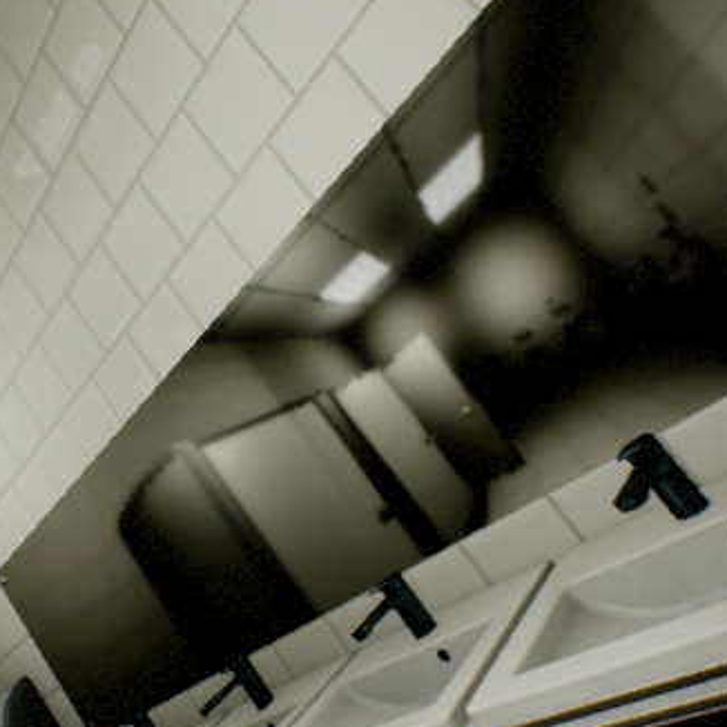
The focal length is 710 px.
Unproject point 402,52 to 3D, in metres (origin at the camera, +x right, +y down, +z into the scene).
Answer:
(0.06, -0.62, 1.48)

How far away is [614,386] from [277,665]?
1.29 m

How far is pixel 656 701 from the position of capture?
0.93 meters

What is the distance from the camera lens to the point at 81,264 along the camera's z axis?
209cm

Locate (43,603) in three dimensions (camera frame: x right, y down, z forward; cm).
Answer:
(-130, 98, 268)

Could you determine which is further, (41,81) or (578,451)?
(41,81)

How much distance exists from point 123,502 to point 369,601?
92cm

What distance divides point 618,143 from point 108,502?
1831mm

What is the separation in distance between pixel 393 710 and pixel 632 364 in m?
0.90

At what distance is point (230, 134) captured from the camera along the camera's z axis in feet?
5.63

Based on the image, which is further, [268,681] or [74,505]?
[74,505]

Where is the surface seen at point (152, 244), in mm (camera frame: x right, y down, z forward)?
(-594, -330, 1924)

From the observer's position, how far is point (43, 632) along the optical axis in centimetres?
274

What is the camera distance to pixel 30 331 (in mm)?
2291

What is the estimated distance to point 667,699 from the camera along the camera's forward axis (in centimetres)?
92

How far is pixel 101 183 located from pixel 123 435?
0.78 m

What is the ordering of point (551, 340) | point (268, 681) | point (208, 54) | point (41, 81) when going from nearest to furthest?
point (551, 340) < point (208, 54) < point (41, 81) < point (268, 681)

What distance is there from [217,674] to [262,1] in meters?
1.94

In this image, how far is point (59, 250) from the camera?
2.12 m

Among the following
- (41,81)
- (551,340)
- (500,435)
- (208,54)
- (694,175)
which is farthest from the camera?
(41,81)

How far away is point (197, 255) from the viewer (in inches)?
73.1

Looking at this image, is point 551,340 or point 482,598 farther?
point 482,598

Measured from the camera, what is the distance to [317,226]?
5.46 ft
